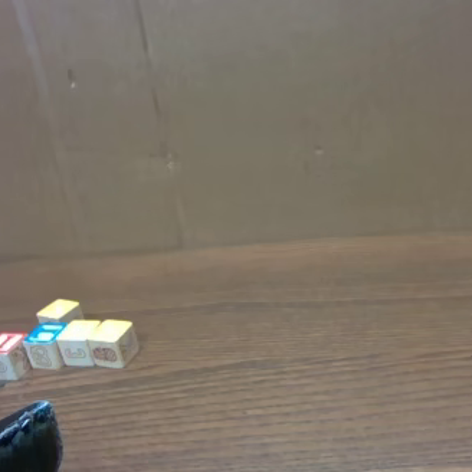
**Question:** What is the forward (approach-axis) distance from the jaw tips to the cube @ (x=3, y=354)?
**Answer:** 25.9 cm

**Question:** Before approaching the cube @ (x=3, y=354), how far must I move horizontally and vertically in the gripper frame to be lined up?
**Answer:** Left 24.5 cm, down 17.5 cm

